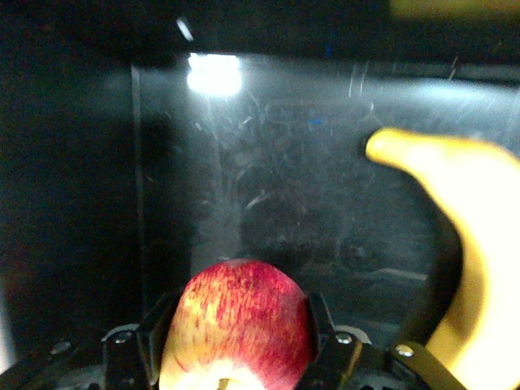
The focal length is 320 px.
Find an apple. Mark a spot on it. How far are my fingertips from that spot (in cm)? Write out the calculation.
Where the fingertips would meet: pixel (242, 317), depth ≈ 16.4 cm
Apple: pixel (241, 324), depth ≈ 11.8 cm
Forward = object depth − fingertip depth = 11.8 − 16.4 = -4.6 cm
Right of the fingertips ≈ 0.2 cm
Down from the fingertips ≈ -1.5 cm
Distance = √(forward² + right² + down²) = √((-4.6)² + 0.2² + (-1.5)²) = 4.8 cm
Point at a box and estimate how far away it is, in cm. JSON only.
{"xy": [292, 187], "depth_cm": 19.1}
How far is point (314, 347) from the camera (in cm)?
12.7
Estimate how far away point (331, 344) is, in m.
0.110
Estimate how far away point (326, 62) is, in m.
0.167
